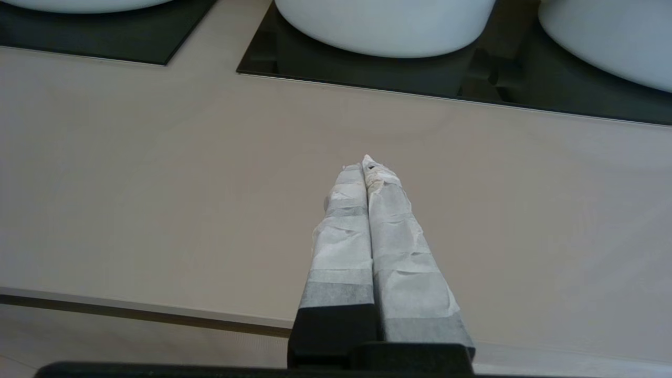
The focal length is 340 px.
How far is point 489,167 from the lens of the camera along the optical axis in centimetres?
25.6

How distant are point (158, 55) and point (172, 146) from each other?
0.416 ft

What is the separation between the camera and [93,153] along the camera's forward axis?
0.245m

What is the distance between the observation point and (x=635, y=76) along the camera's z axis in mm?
316

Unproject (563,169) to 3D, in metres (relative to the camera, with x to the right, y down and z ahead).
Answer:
(0.175, -0.016, 0.260)

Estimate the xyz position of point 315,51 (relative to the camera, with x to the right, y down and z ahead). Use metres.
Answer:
(-0.022, -0.136, 0.330)

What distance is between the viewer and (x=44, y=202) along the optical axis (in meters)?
0.220

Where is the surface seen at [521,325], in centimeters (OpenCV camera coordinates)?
(11.0, 8.1, 20.2)

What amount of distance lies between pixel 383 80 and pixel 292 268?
19.4 cm

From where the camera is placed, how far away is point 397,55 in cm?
32.2

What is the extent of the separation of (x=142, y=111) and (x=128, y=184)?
0.250 ft

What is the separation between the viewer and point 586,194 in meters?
0.248

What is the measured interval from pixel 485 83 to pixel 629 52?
0.438ft

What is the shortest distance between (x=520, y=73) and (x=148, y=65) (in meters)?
0.354

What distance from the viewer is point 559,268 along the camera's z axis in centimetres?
21.7

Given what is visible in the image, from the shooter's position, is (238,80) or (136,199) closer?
(136,199)

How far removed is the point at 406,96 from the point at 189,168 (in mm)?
189

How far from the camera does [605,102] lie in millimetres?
311

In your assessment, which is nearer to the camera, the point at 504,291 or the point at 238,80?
the point at 504,291

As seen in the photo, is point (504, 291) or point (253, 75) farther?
point (253, 75)

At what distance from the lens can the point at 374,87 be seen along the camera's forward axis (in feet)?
0.994
